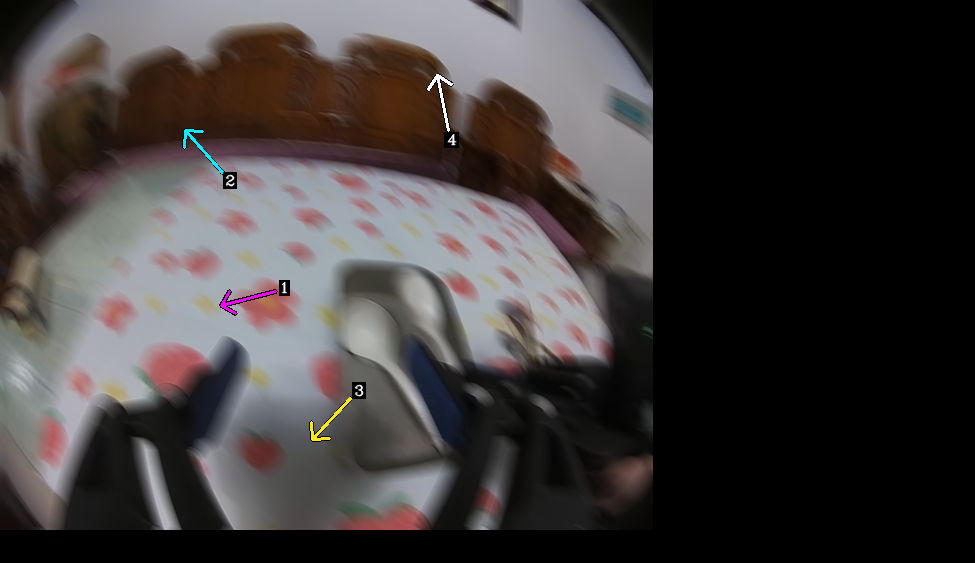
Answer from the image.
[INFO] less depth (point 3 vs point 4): Point 3.
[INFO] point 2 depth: 106.8 centimetres.
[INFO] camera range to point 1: 27.9 centimetres.
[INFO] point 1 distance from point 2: 134.3 centimetres.
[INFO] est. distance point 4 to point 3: 152.2 centimetres.
